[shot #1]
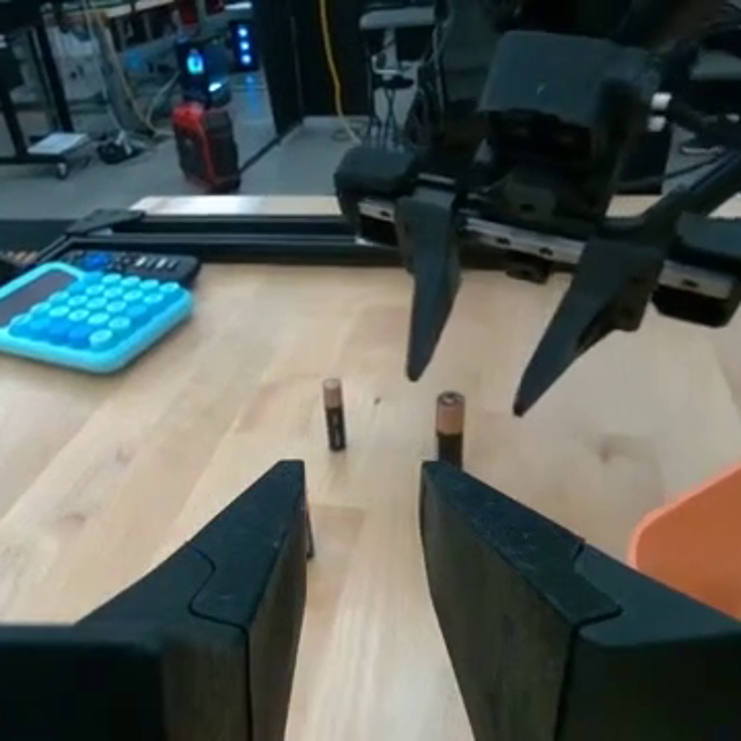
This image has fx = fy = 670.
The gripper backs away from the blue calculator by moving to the right.
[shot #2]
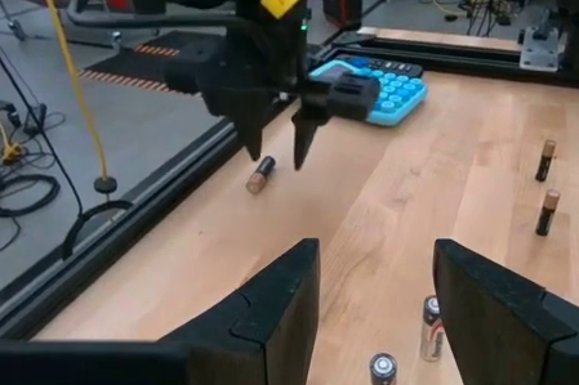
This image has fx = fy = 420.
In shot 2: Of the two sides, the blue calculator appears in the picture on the right.
